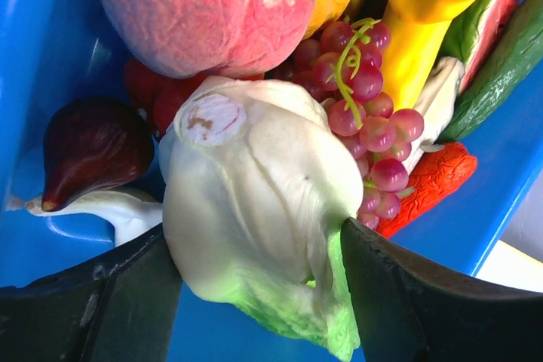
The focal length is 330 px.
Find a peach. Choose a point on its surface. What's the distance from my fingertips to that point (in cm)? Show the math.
Where the fingertips would meet: pixel (263, 225), depth ~ 14.9 cm
Peach: pixel (203, 30), depth ~ 8.7 cm
Ahead = object depth - fingertip depth = 8.7 - 14.9 = -6.2 cm
Right of the fingertips ~ -1.5 cm
Down from the fingertips ~ -6.0 cm
Total distance = sqrt(ahead**2 + right**2 + down**2) = sqrt((-6.2)**2 + (-1.5)**2 + (-6.0)**2) = 8.8 cm
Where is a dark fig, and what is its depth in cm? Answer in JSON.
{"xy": [90, 151], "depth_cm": 14.3}
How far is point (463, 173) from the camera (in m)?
0.228
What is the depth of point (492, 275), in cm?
52.3
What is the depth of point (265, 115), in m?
0.103
